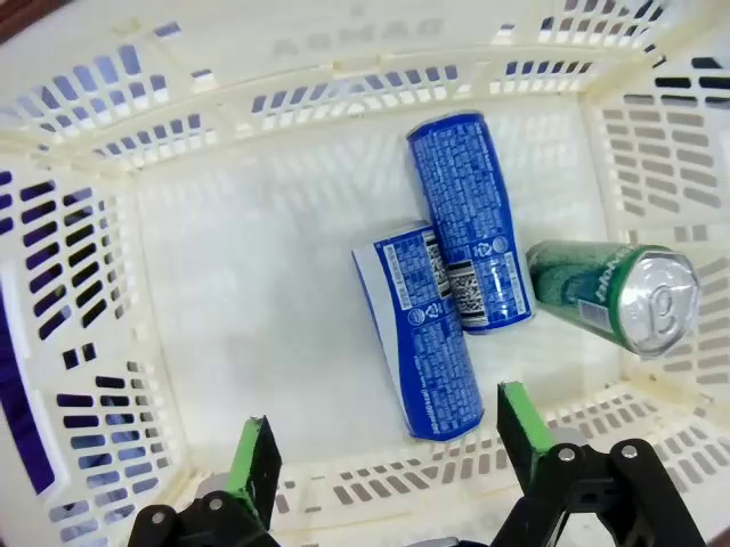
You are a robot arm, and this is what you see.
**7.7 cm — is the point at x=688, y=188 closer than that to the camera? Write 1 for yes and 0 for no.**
0

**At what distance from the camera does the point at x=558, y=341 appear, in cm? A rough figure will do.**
28 cm

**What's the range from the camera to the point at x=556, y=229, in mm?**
278 mm

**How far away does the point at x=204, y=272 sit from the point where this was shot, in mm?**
273 mm

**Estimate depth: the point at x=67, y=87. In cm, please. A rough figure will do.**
13 cm

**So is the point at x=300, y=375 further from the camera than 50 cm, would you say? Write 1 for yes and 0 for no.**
0

